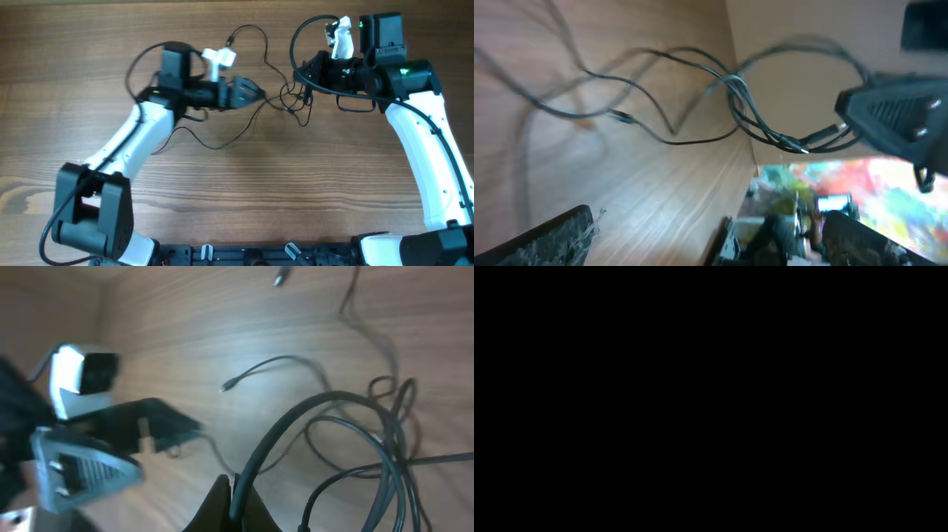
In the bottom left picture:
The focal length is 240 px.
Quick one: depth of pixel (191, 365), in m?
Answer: I'd estimate 0.51 m.
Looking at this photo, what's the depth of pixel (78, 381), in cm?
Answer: About 21 cm from the camera.
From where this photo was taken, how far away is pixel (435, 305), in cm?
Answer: Roughly 26 cm.
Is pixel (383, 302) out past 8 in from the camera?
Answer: Yes.
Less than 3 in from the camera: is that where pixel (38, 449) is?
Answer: No.
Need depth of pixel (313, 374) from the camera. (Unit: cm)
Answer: Depth: 34 cm.
